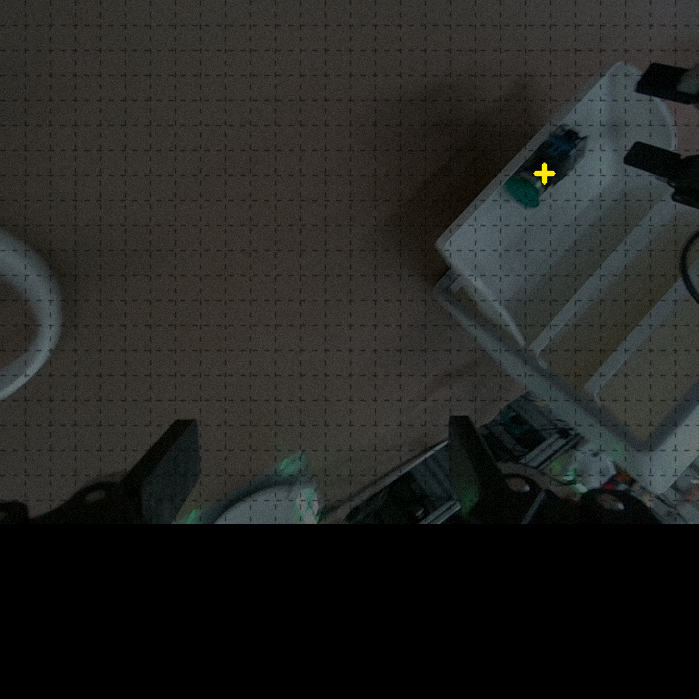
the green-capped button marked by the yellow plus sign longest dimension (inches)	3.2
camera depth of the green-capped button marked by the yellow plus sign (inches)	15.1
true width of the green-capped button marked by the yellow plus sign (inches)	1.4
